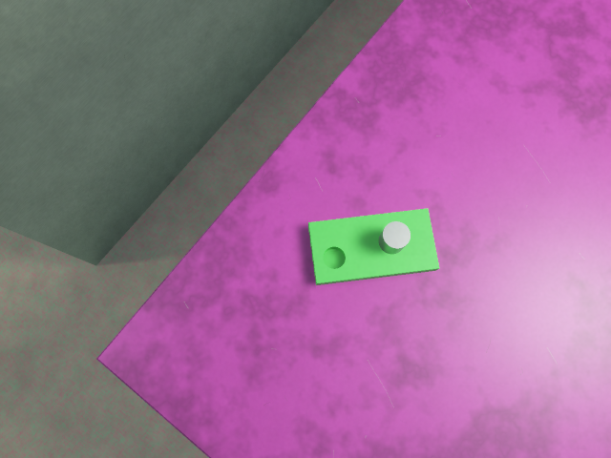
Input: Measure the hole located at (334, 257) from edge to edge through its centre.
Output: 0.024 meters
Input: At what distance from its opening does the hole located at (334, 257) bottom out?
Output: 0.012 meters
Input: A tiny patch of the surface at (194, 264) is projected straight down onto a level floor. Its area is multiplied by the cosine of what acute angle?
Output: 0°
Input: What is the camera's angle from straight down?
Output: 14°
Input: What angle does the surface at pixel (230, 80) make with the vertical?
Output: 0°
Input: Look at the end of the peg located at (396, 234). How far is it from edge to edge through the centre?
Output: 0.028 meters
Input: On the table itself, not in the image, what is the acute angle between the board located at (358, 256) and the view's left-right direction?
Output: 7°
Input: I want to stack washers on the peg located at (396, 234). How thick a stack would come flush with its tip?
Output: 0.030 meters
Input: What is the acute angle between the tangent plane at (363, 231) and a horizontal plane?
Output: 0°
